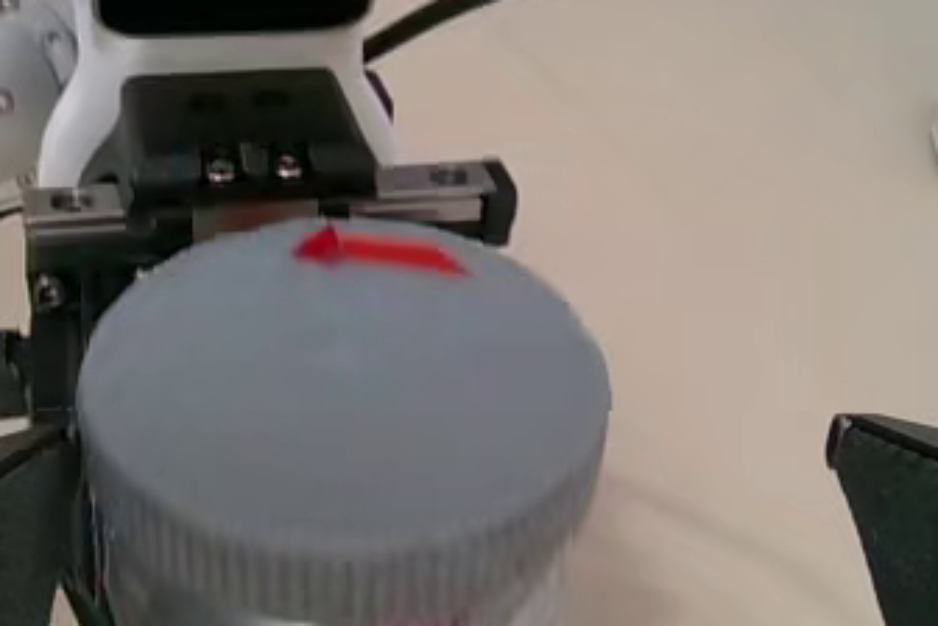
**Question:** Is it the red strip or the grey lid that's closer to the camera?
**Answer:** grey lid

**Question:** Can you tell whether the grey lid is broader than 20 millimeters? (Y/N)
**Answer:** Y

